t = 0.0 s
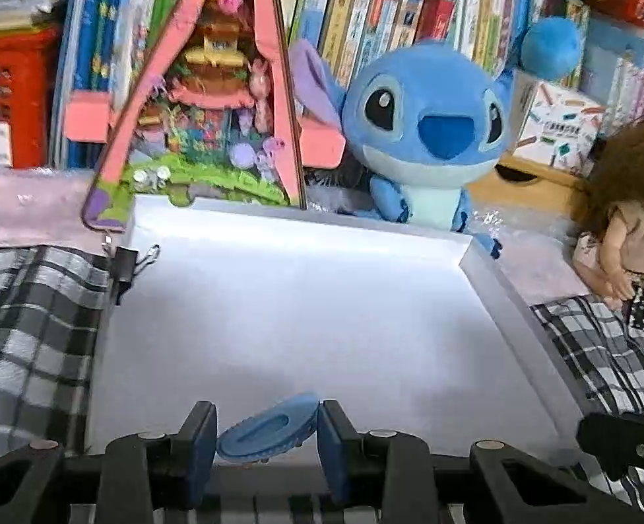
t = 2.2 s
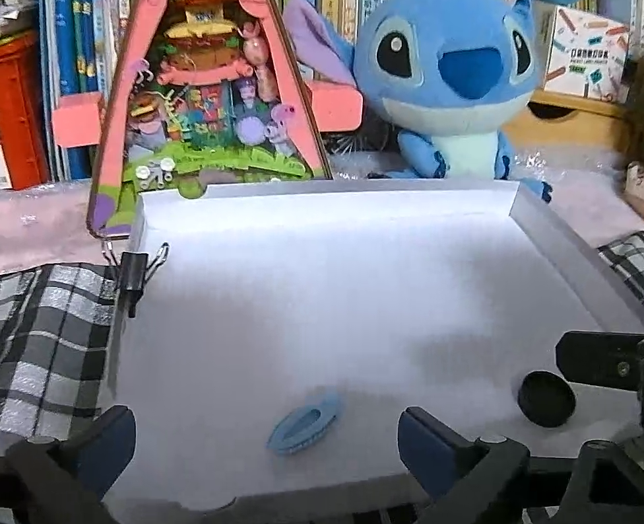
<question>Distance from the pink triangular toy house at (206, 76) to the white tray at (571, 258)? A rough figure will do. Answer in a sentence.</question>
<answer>distance from the white tray at (571, 258) to the pink triangular toy house at (206, 76) is roughly 28 centimeters</answer>
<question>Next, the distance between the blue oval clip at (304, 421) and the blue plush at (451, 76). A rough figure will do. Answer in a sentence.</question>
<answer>Taking depth into account, the blue oval clip at (304, 421) and the blue plush at (451, 76) are 25 centimeters apart.</answer>
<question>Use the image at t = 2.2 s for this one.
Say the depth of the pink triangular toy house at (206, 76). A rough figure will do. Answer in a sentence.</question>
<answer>The pink triangular toy house at (206, 76) appears at a camera distance of 30 centimeters.</answer>
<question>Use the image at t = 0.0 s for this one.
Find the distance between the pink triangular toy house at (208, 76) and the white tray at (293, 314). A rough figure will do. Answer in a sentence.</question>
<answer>The actual distance between the pink triangular toy house at (208, 76) and the white tray at (293, 314) is close to 18 centimeters.</answer>
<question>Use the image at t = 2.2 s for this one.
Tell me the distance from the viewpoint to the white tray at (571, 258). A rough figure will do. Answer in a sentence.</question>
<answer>In camera coordinates, the white tray at (571, 258) has a depth of 33 centimeters.</answer>
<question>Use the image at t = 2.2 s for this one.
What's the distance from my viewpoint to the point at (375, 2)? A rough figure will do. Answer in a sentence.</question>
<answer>The depth of the point at (375, 2) is 42 centimeters.</answer>
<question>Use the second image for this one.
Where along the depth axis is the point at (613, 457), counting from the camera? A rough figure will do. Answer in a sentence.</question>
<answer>The estimated depth of the point at (613, 457) from the camera is 8 centimeters.</answer>
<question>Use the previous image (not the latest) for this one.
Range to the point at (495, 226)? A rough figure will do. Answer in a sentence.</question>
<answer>The point at (495, 226) has a depth from the camera of 54 centimeters.</answer>
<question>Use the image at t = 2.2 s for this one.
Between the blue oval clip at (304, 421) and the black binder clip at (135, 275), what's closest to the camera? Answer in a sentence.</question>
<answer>Between the blue oval clip at (304, 421) and the black binder clip at (135, 275), the one closer to the camera is the blue oval clip.</answer>
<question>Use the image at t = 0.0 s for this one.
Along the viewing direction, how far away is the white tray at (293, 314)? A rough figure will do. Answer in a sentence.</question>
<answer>The white tray at (293, 314) sits 33 centimeters from the camera.</answer>
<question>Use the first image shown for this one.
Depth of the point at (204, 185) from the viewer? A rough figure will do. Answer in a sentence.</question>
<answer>In camera coordinates, the point at (204, 185) has a depth of 37 centimeters.</answer>
